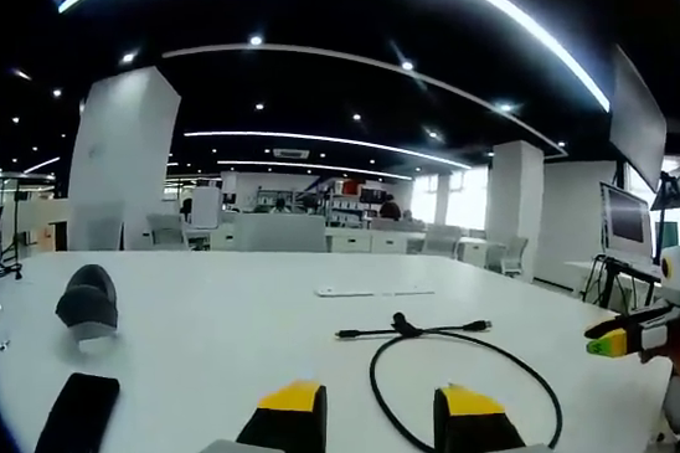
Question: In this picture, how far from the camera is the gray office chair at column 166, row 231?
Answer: 1924 mm

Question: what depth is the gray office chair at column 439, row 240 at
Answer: 2911 mm

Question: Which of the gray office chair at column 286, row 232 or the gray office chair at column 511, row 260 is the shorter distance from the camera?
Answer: the gray office chair at column 286, row 232

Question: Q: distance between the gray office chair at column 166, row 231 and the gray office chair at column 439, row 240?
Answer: 2916 mm

